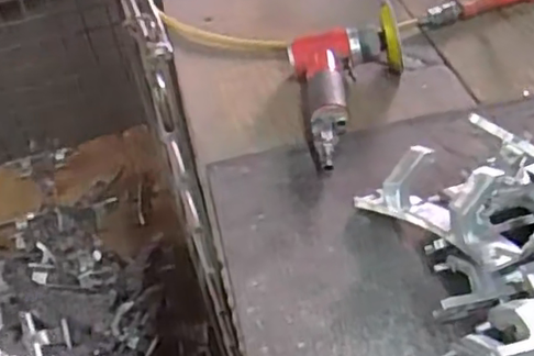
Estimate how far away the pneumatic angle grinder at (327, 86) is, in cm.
64.9
